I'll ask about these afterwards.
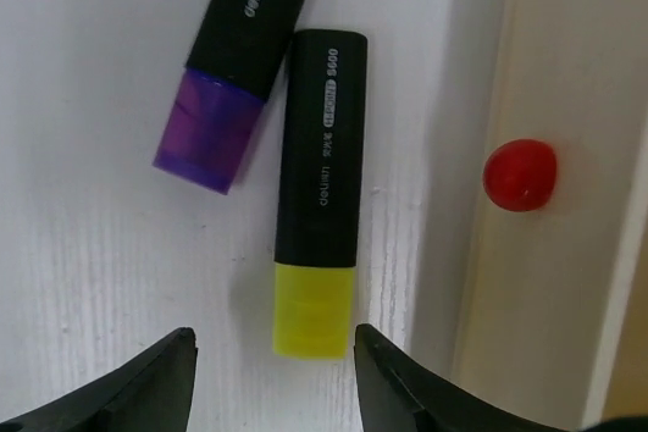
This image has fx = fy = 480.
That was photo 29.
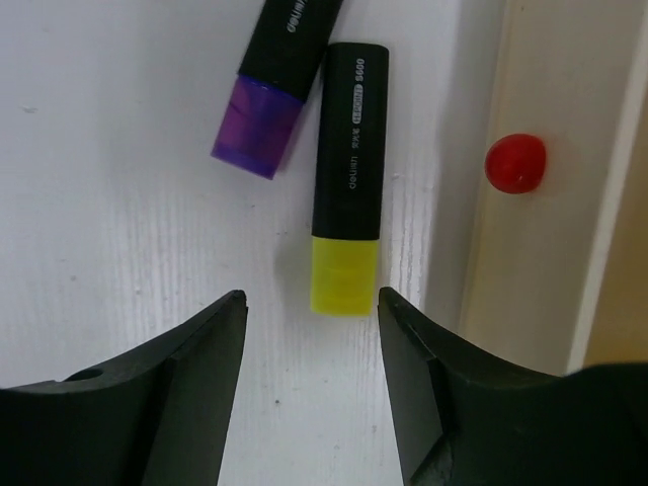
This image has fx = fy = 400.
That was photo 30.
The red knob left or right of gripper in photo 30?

right

